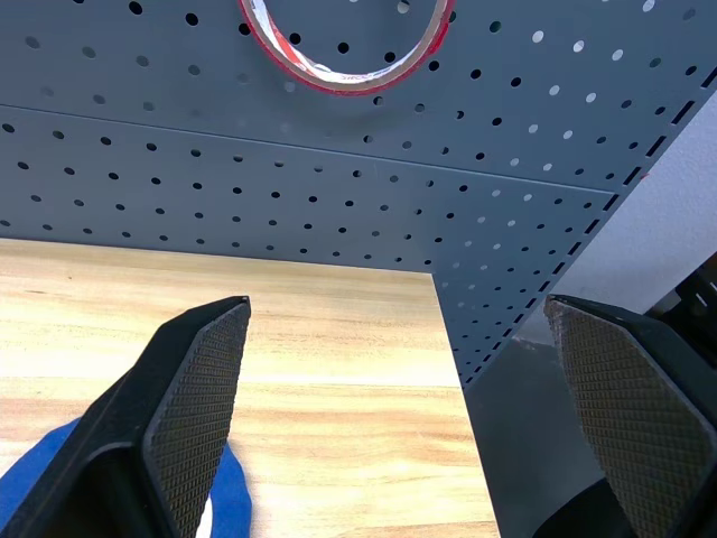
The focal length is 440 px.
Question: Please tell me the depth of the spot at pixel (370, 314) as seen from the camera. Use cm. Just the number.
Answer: 32.3

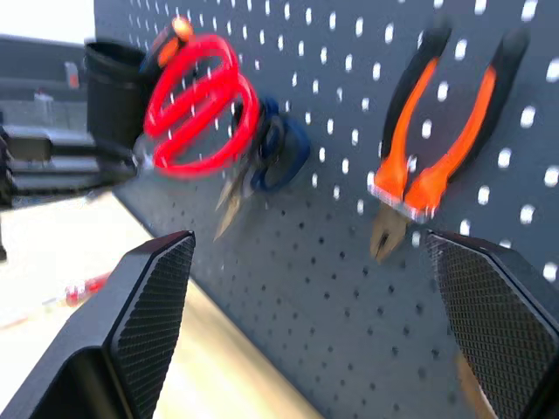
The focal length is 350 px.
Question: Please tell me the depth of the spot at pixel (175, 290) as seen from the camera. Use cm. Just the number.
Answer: 8.8

